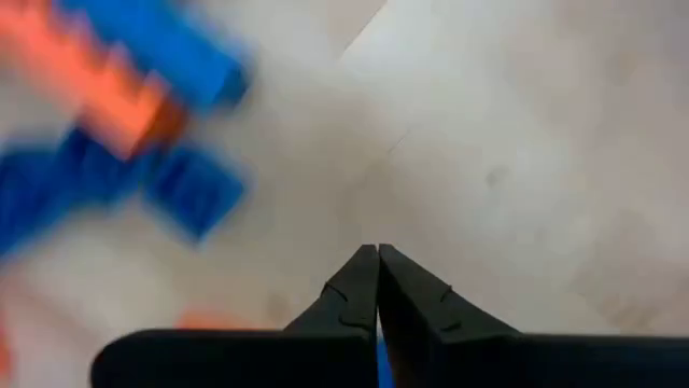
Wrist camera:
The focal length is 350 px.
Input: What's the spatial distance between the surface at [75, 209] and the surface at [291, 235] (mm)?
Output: 106mm
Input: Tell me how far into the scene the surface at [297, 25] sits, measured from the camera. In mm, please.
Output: 154mm
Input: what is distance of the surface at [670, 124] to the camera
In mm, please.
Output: 166mm
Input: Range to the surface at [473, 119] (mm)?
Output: 164mm
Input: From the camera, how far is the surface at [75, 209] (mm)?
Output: 169mm
